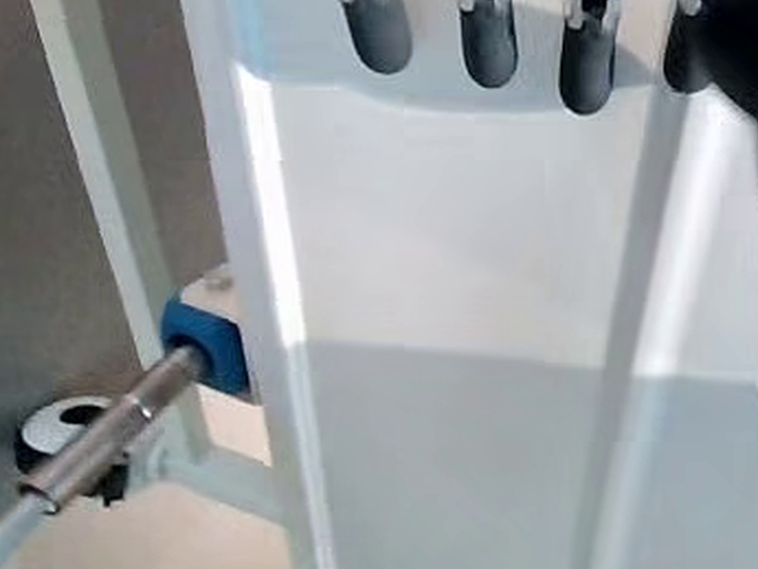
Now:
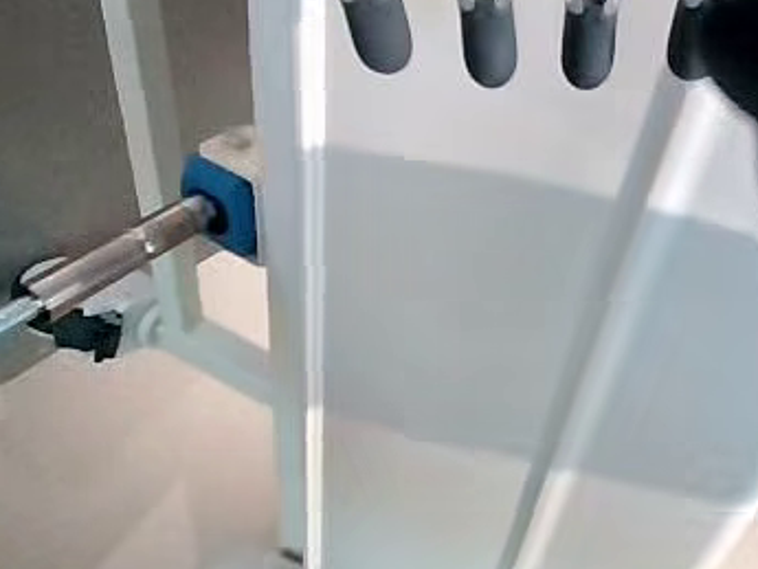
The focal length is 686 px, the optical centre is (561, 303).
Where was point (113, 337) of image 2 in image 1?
[119, 480]
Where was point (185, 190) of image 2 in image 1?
[173, 335]
